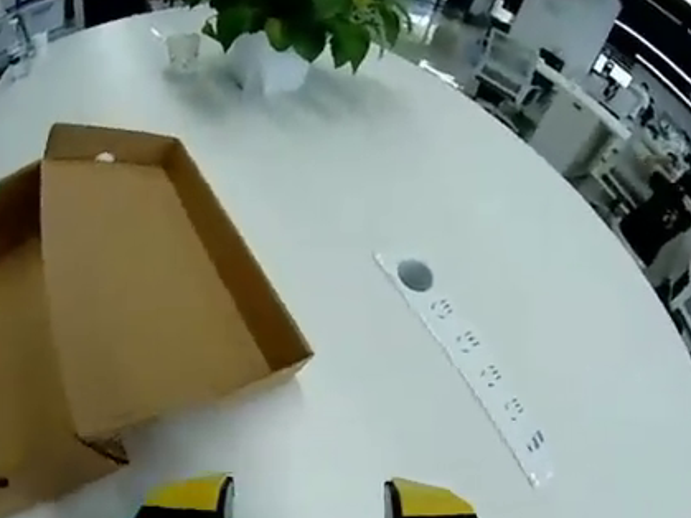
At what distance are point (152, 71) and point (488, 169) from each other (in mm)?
702

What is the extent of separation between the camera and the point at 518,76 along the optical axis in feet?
7.87

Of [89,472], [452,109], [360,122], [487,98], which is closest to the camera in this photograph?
[89,472]

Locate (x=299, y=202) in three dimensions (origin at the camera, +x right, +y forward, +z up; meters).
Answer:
(-0.052, 0.397, 0.066)

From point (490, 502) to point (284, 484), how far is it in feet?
0.60

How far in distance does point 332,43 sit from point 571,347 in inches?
21.53

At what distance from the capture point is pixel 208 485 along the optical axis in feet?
0.27

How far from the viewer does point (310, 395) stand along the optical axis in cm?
25.9

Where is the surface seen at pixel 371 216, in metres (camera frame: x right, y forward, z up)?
(0.031, 0.410, 0.050)

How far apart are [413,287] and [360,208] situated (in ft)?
0.39

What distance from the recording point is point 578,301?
0.43 metres

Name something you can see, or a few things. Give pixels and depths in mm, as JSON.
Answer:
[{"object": "small cup", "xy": [182, 48], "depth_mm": 547}, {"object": "white power strip", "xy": [474, 363], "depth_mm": 316}]

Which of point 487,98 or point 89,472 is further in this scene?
point 487,98

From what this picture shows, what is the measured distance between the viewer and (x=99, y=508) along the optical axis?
0.507 ft

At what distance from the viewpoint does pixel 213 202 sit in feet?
0.99

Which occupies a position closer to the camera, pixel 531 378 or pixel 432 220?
pixel 531 378

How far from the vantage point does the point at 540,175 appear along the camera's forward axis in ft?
2.14

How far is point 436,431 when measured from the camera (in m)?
0.26
